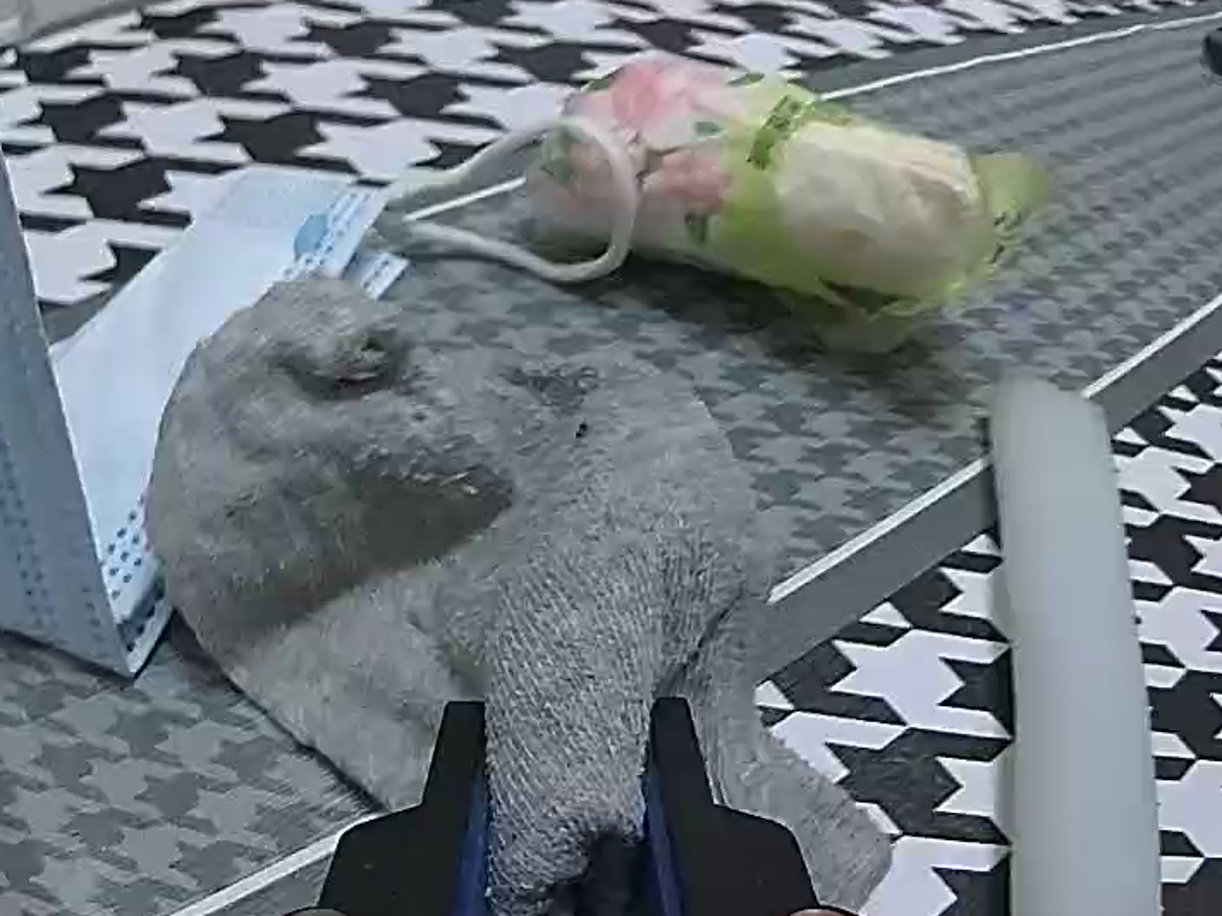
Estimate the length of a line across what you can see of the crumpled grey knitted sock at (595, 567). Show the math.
Real size ≈ 6.5 cm
Edges: (344, 779), (736, 450)
Size in pixels = √((736 - 344)² + (779 - 450)²) = 512 px
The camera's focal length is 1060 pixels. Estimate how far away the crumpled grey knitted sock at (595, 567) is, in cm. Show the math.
Depth = focal length · real size / size in pixels = 1060 · 6.5 / 512 = 13.5 cm
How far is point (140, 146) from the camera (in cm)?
21.4
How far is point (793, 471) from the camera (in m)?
0.170
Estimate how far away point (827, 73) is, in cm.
26.1
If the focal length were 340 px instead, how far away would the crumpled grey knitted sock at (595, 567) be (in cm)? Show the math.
Depth = focal length · real size / size in pixels = 340 · 6.5 / 512 = 4.3 cm
